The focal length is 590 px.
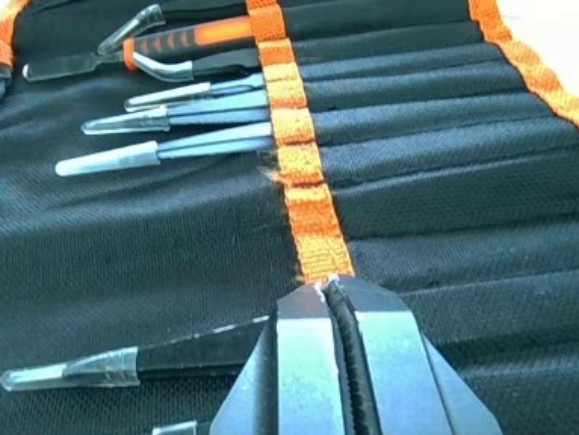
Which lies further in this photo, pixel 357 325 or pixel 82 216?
pixel 82 216

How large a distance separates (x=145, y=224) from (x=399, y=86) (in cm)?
8.1

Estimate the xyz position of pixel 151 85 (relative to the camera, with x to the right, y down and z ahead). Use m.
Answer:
(-0.044, -0.042, 0.190)

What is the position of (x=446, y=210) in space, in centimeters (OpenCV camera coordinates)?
(3.4, -0.1, 13.2)

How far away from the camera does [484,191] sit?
134 millimetres

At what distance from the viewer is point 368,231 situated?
0.131 meters

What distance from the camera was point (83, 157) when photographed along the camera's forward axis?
158 millimetres

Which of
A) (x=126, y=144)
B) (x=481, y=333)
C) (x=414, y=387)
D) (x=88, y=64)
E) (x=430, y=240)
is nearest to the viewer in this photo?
(x=414, y=387)

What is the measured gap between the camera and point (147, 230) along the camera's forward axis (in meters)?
0.134

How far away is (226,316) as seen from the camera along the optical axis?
12.0 centimetres

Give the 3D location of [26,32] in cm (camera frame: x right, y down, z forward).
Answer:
(-9.4, -6.6, 21.1)

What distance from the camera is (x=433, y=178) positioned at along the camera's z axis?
0.134 metres

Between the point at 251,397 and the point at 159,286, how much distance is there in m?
0.062

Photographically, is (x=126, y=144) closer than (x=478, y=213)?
No

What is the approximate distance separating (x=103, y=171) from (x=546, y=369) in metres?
0.116

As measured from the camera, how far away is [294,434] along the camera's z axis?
6.2 centimetres

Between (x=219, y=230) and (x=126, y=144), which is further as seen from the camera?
(x=126, y=144)

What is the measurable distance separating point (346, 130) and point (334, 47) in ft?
0.156

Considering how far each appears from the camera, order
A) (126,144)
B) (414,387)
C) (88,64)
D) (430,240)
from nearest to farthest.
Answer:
(414,387), (430,240), (126,144), (88,64)

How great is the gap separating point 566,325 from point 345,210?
1.98 inches

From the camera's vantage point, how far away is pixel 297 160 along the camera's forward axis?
0.145m

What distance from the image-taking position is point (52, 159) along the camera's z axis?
0.165m

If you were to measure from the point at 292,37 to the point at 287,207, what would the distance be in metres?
0.083
